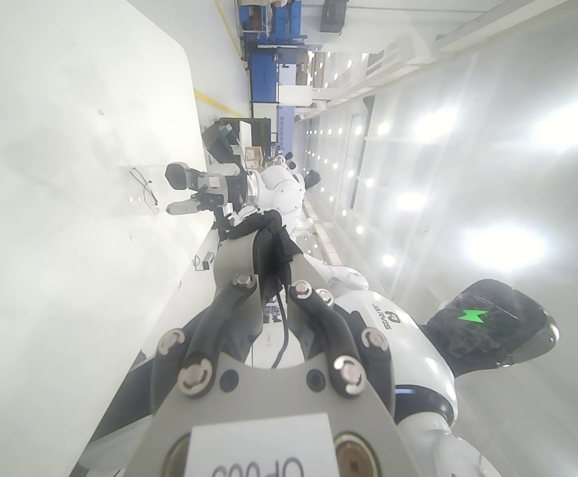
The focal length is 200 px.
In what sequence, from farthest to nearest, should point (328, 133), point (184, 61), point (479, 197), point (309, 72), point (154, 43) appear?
1. point (328, 133)
2. point (309, 72)
3. point (479, 197)
4. point (184, 61)
5. point (154, 43)

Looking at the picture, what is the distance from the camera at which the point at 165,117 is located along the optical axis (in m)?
0.507

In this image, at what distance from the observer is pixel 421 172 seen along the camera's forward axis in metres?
4.710

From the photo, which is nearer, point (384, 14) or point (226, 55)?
point (226, 55)

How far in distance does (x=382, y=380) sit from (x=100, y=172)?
432 mm

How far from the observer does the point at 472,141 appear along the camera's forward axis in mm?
3975

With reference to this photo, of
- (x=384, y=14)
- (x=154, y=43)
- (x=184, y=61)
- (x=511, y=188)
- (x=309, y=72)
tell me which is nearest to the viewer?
(x=154, y=43)

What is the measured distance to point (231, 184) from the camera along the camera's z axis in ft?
1.325

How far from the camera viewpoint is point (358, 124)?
623.2 centimetres

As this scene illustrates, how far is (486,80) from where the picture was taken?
384.2 cm

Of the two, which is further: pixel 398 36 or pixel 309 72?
pixel 309 72

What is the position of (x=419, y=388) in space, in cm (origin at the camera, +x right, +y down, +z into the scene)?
(27.1, 29.0, 38.7)

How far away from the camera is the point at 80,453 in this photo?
28.0 cm

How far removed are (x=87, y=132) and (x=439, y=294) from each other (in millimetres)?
5717

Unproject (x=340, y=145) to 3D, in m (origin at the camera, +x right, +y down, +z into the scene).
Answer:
(2.097, -3.060, 6.739)

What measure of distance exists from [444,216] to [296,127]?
5.062 m

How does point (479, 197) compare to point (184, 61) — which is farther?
point (479, 197)

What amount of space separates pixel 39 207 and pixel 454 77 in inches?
256.89

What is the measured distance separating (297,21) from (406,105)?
3200 mm

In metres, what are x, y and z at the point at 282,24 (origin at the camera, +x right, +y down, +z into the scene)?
(0.098, -4.767, 4.511)

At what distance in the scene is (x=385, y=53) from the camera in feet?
16.052

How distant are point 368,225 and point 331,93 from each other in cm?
421.8

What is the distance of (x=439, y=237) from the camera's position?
4.389 metres
